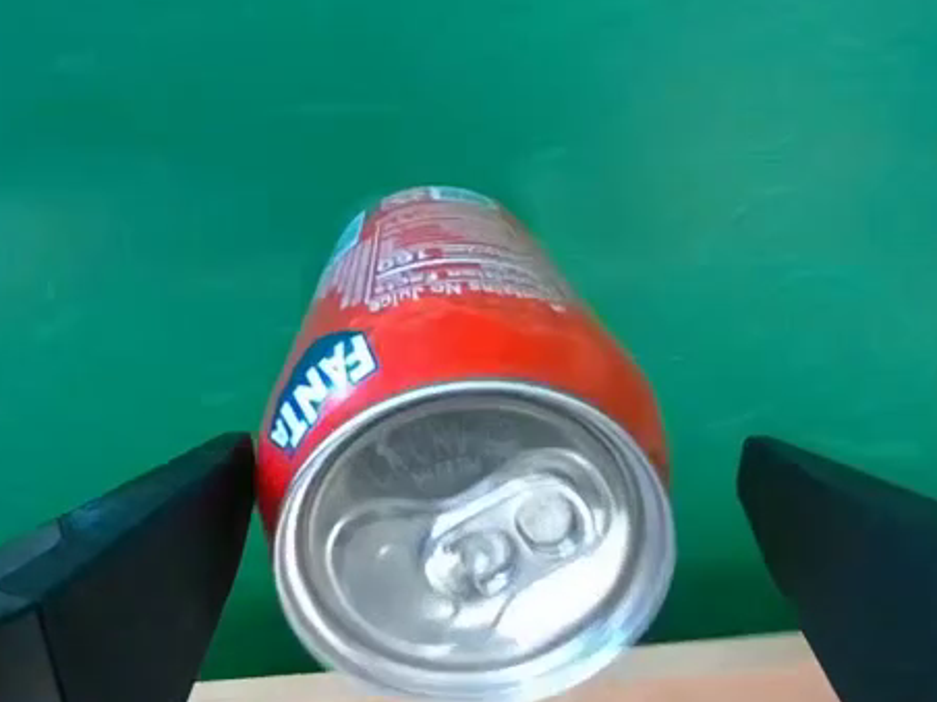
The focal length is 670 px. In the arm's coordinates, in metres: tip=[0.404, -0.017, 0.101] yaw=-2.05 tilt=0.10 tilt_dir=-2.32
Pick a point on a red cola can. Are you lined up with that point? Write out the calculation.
Red cola can: pixel (467, 514)
Spot straight below the gripper: (501, 463)
Error right in the image ~ -0.008 m
Error up in the image ~ 0.002 m
Image right, in the arm's axes = (cos(yaw), sin(yaw)) = (cos(-2.05), sin(-2.05)) = (-0.461, -0.887)
Image up, in the arm's axes = (-sin(yaw), cos(yaw)) = (0.887, -0.461)
Move = error right * image right + error up * image up = -0.008 * (-0.461, -0.887) + 0.002 * (0.887, -0.461) = (0.005, 0.006) m
Target = tip + move = (0.404, -0.017) + (0.005, 0.006) = (0.409, -0.011) m
Length of the move = sqrt(0.005**2 + 0.006**2) = 0.008 m
Lined up (within 0.02 m)? 0.008 < 0.02, so yes
